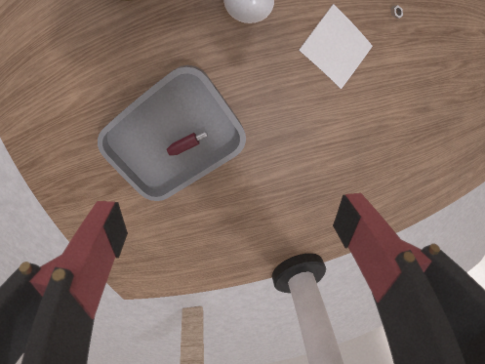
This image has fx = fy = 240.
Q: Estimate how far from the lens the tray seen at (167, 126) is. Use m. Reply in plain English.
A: The tray seen at (167, 126) lies at roughly 0.216 m from the camera.
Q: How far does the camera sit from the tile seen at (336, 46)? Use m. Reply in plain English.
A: Seen from the camera, the tile seen at (336, 46) lies at a depth of 0.194 m.
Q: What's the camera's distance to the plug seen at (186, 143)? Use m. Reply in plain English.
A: Along the camera's viewing axis, the plug seen at (186, 143) is 0.216 m out.
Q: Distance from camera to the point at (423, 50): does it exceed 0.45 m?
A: No.
